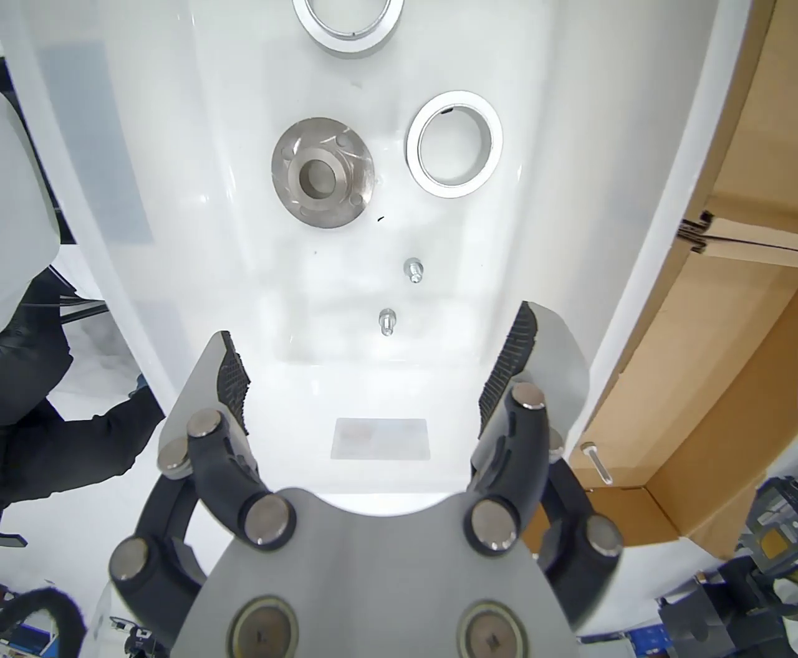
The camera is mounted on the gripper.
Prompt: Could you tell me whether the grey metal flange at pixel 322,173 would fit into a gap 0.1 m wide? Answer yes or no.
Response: Yes

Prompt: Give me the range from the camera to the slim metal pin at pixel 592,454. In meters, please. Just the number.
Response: 0.288

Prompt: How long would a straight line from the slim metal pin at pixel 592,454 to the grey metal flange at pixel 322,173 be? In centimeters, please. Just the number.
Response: 35.3

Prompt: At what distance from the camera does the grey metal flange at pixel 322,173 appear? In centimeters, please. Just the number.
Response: 15.0

